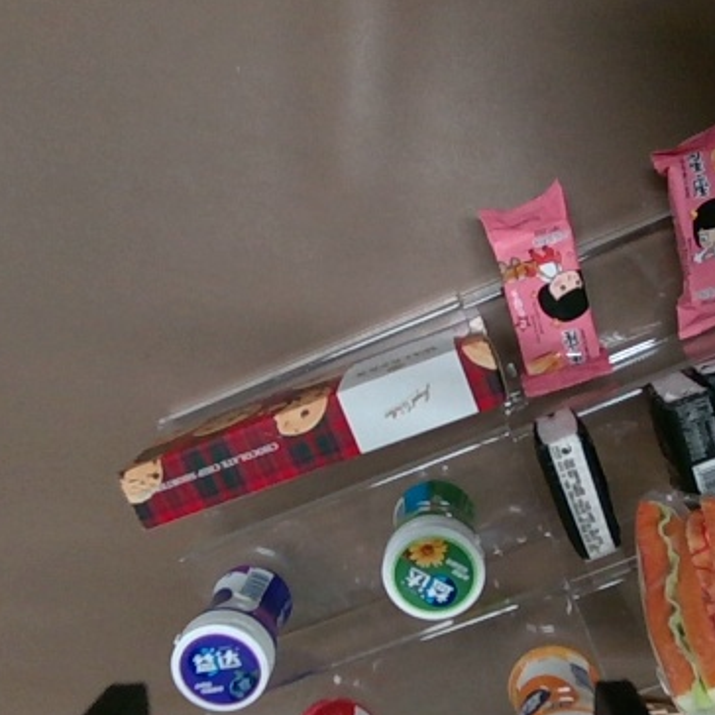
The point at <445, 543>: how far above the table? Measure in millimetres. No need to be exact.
170 millimeters
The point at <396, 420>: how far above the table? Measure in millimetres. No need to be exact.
111 millimeters
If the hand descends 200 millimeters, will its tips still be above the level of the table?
yes
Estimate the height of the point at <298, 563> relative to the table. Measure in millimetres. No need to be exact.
33 millimeters
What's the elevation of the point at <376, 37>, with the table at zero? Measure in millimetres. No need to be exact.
0 millimeters
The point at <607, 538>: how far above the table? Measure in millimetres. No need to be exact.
142 millimeters
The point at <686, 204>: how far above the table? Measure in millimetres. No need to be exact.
65 millimeters
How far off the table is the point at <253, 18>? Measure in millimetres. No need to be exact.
0 millimeters
